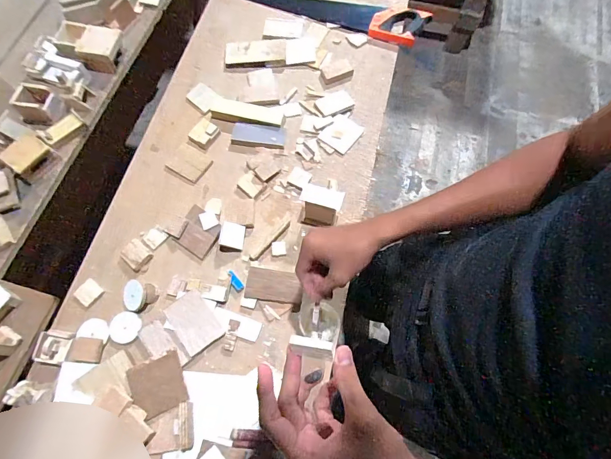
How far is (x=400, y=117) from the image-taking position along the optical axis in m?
1.741

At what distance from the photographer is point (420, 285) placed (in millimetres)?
447

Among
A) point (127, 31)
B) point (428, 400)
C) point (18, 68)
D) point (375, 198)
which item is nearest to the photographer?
point (428, 400)

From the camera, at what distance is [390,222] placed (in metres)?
0.462

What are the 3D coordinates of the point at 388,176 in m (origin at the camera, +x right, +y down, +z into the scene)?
(0.375, -0.243, 1.630)

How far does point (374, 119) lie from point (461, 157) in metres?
1.005

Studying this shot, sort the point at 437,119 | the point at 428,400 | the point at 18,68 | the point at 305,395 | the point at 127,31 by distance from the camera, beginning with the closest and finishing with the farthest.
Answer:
1. the point at 305,395
2. the point at 428,400
3. the point at 18,68
4. the point at 127,31
5. the point at 437,119

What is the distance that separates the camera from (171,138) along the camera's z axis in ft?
2.649

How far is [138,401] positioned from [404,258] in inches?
19.29

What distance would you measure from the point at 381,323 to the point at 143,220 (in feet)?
1.756

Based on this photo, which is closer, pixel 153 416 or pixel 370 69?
pixel 153 416

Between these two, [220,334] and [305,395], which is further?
[220,334]

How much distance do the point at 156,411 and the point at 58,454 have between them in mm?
139

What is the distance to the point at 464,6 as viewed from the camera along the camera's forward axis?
172.7 cm

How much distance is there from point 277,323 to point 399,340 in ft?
0.944

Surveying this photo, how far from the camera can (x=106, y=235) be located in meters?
0.726

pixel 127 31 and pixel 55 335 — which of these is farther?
pixel 127 31

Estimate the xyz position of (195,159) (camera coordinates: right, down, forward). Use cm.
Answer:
(-24.0, -15.5, 79.0)

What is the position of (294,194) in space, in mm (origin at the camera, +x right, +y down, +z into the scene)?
(-23, -74, 772)

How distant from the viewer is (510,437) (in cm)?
36.3

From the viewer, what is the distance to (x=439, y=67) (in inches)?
72.54

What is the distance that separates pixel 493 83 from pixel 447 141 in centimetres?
44.0

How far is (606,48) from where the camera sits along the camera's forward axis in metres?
1.877
